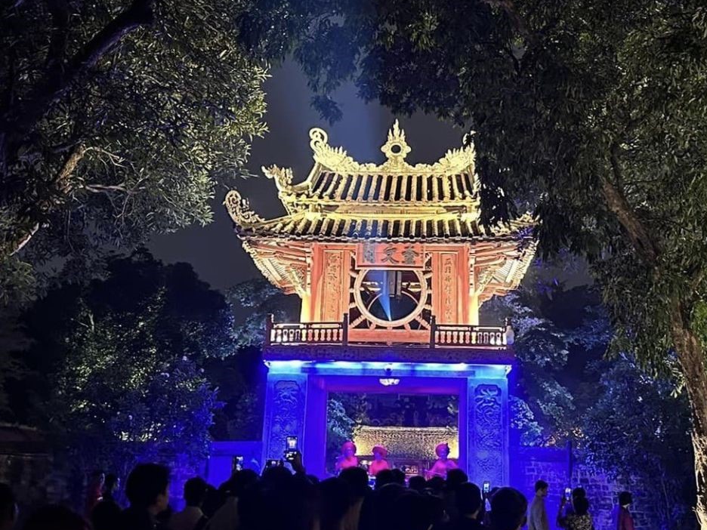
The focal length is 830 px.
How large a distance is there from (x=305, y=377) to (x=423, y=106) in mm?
11791

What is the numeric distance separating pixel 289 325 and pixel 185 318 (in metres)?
8.85

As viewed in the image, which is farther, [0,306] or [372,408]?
[372,408]

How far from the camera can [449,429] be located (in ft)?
77.1

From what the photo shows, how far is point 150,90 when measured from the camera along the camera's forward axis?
34.1ft

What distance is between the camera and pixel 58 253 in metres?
13.1

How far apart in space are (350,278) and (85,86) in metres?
12.8

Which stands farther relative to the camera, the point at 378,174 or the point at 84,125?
the point at 378,174

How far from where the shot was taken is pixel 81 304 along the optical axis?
21611 mm

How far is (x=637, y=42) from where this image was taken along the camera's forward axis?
7513 millimetres

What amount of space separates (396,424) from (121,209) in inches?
622

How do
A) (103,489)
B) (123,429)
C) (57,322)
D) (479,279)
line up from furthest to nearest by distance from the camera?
1. (57,322)
2. (479,279)
3. (123,429)
4. (103,489)

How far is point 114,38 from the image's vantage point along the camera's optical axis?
9.03 meters

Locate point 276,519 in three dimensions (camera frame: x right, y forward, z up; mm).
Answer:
(-269, 2994, -904)

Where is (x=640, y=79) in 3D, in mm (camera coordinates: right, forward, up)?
(2751, 7794, 1772)

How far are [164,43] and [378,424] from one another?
670 inches

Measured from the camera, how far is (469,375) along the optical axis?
20.7 meters

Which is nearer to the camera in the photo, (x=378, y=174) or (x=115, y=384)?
(x=115, y=384)

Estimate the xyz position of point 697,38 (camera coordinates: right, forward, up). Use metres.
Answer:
(2.98, 7.01, 1.96)

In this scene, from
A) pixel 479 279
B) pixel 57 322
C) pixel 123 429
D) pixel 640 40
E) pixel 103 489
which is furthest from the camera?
pixel 57 322

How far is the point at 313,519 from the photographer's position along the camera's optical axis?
3219 millimetres

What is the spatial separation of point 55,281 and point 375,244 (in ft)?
33.7

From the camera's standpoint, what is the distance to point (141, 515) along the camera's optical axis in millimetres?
3813
